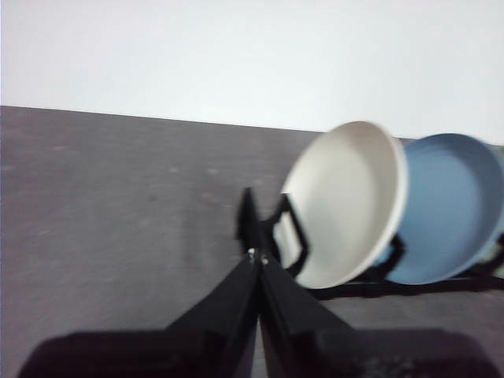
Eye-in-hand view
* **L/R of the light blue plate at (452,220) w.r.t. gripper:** Right.
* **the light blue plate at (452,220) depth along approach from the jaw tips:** 0.270 m.
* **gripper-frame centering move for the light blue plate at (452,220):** Right 0.229 m, then down 0.112 m.
